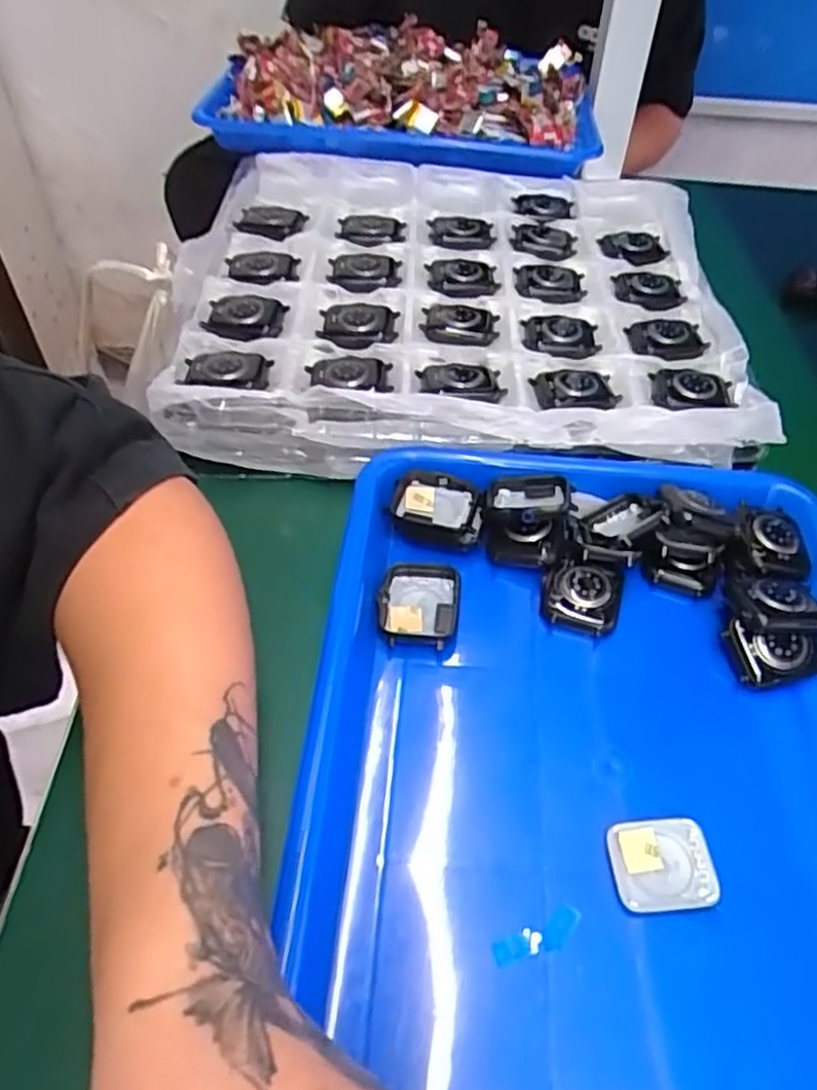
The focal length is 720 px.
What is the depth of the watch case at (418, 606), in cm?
35.0
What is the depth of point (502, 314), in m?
0.48
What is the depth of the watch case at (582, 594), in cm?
35.7
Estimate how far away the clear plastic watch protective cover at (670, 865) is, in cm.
27.9
